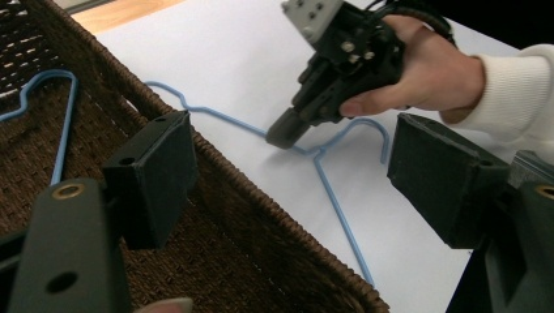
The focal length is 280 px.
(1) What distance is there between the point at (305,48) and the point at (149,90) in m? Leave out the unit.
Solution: 0.289
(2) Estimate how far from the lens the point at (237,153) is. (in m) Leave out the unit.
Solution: 0.288
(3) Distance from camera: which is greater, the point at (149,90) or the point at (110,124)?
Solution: point at (110,124)
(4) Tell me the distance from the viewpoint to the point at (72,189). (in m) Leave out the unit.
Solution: 0.072
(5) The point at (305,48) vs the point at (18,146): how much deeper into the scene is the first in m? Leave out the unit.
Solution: 0.143
